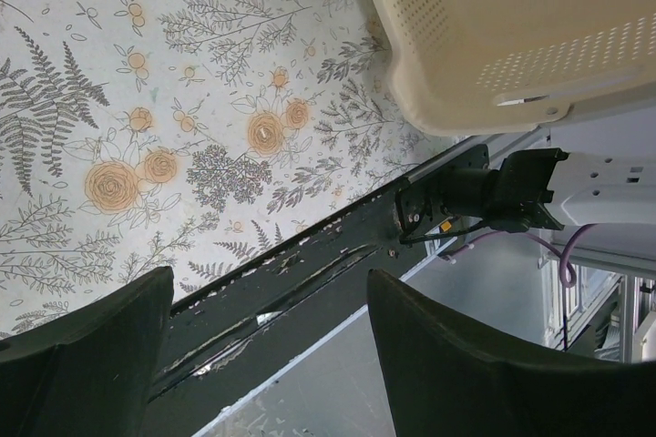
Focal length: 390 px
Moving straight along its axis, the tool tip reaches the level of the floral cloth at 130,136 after 16.6 centimetres.
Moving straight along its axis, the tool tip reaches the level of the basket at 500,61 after 34.6 centimetres.
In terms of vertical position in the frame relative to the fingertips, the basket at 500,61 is further up.
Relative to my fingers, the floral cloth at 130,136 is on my left.
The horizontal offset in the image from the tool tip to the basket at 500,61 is 25.8 centimetres to the right.
